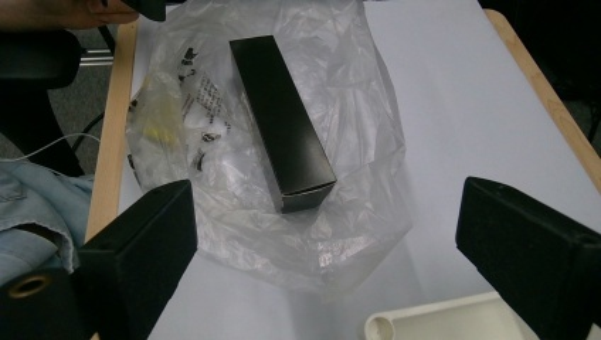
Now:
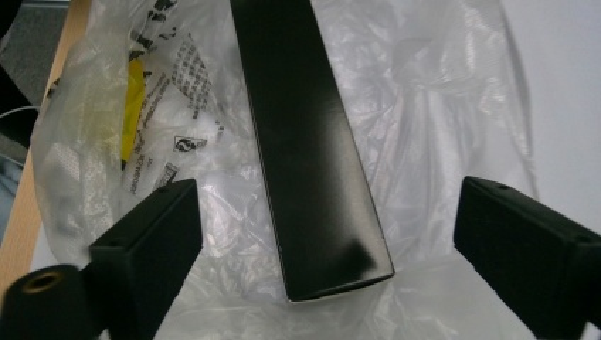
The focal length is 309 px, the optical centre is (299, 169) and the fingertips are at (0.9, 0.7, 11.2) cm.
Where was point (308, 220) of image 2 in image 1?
[288, 158]
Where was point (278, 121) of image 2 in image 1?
[267, 111]
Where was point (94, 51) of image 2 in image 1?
[157, 83]
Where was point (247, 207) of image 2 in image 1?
[250, 172]
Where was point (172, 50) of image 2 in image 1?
[196, 81]
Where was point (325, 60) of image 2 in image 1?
[291, 82]
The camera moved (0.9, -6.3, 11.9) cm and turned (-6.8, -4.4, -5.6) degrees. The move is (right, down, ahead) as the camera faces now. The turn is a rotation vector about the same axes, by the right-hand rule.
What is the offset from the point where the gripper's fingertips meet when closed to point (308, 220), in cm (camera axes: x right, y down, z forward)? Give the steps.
In image 1: (288, 158)
Lens distortion: small
Without the rotation = (288, 158) rotated by (6.8, 4.4, 5.6) degrees = (315, 121)
Shift in y = 121 - 220 = -99 px
Pixels from centre = 121 - 169 = -48 px
Depth = (focal length · move down - pixels from centre · move ahead) / shift = (309 · (-6.3) - (-48) · 11.9) / (-99) = (-1946.7 - (-571.2)) / (-99) = -1375.5 / (-99) = 13.9 cm
Right of the camera = (x - centre x) · depth / focal length = (308 - 299) · 13.9 / 309 = 0.4 cm
Down from the camera = (y - centre y) · depth / focal length = (220 - 169) · 13.9 / 309 = 2.3 cm
From the fingertips = (right, down, depth) - fingertips = (0.4, 2.3, 13.9) - (0.9, 0.7, 11.2) = (-0.5, 1.6, 2.7) cm
Is that point where the fingertips would close? no
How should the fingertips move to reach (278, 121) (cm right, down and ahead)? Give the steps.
In image 1: (267, 111)
Lens distortion: small
Without the rotation = (267, 111) rotated by (6.8, 4.4, 5.6) degrees = (298, 71)
Shift in y = 71 - 121 = -50 px
Pixels from centre = 71 - 169 = -98 px
Depth = (focal length · move down - pixels from centre · move ahead) / shift = (309 · (-6.3) - (-98) · 11.9) / (-50) = (-1946.7 - (-1166.2)) / (-50) = -780.5 / (-50) = 15.6 cm
Right of the camera = (x - centre x) · depth / focal length = (278 - 299) · 15.6 / 309 = -1.1 cm
Down from the camera = (y - centre y) · depth / focal length = (121 - 169) · 15.6 / 309 = -2.4 cm
From the fingertips = (right, down, depth) - fingertips = (-1.1, -2.4, 15.6) - (0.9, 0.7, 11.2) = (-2.0, -3.1, 4.4) cm
Is that point where the fingertips would close? no
